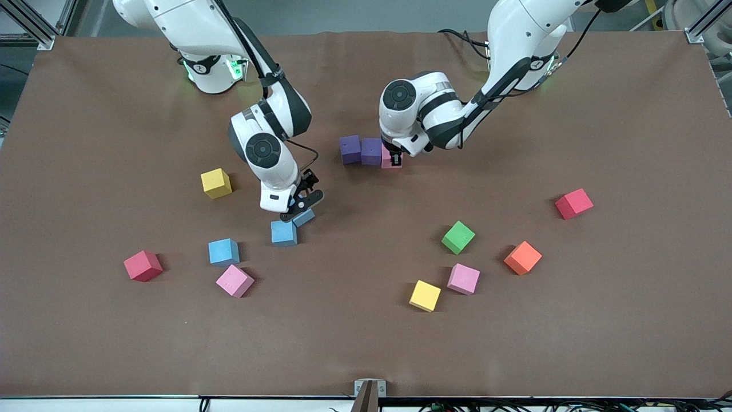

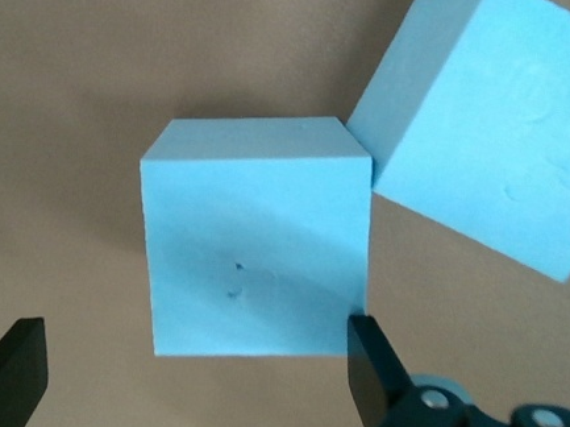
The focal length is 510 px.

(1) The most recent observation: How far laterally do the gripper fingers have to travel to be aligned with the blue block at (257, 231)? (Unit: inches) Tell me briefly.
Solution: It comes to 0.7in to the right.
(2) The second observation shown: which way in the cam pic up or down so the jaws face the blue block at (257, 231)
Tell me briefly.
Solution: Direction: up.
